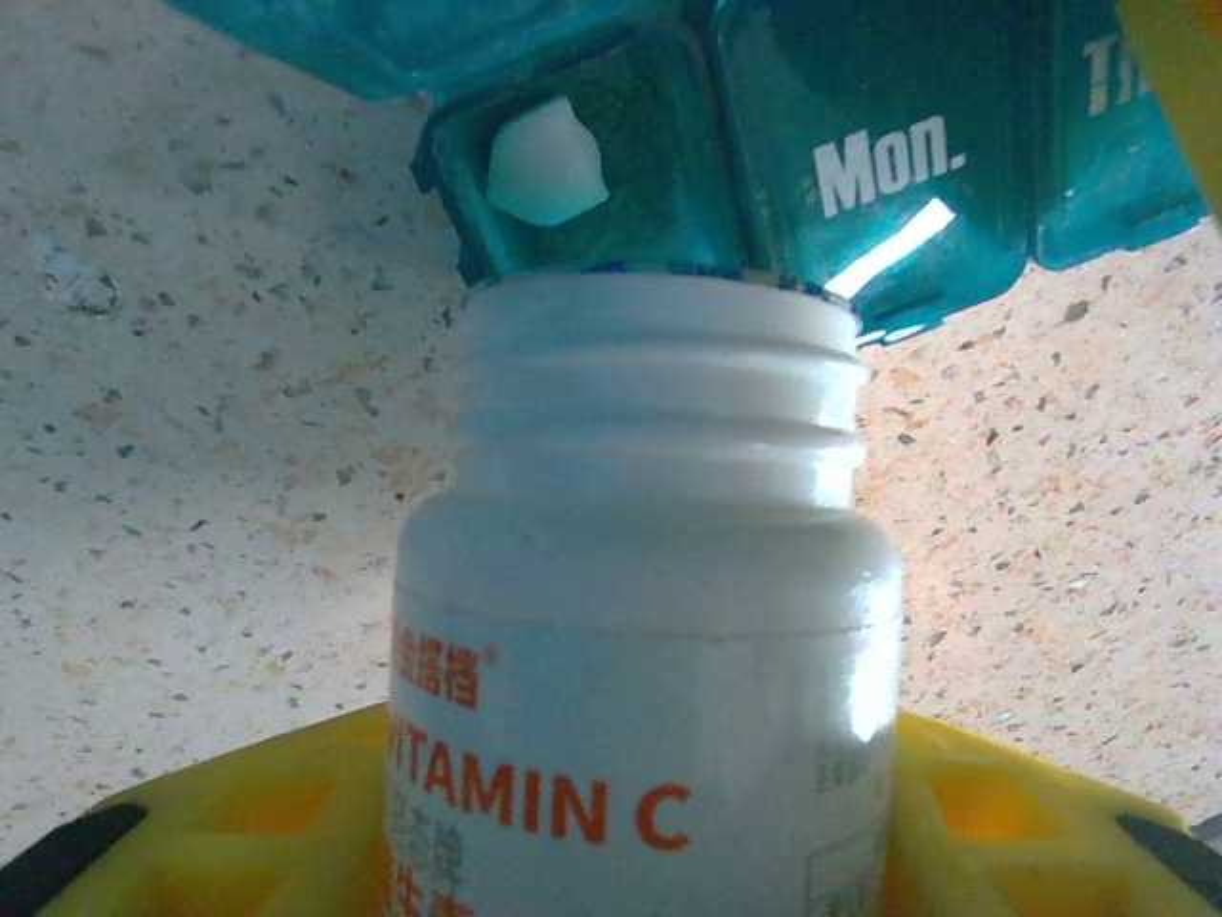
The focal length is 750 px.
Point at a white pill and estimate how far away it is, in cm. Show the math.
Location: (547, 161)
Endpoints: (485, 195), (596, 143)
Size in the image = √((596 − 485)² + (195 − 143)²) = 123 px
True size ≈ 1.2 cm
Distance from the camera = focal length × true size / size in the image = 750 × 1.2 / 123 = 7.3 cm
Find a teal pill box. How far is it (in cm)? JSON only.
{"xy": [917, 115], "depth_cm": 7.0}
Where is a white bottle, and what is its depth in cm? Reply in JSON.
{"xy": [650, 631], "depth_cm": 4.6}
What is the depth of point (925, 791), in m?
0.067
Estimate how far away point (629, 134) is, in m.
0.071
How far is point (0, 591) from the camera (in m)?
0.115
